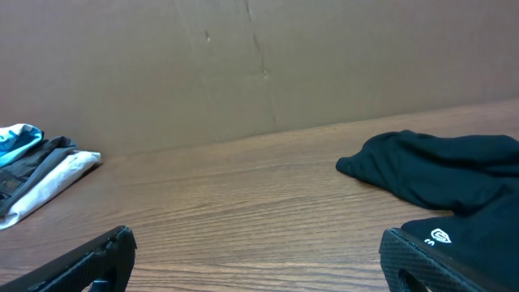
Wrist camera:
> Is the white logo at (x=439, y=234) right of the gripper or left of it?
right
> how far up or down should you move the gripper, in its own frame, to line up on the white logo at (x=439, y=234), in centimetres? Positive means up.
-12.4
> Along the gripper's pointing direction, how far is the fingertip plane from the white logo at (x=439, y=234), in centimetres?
13.5
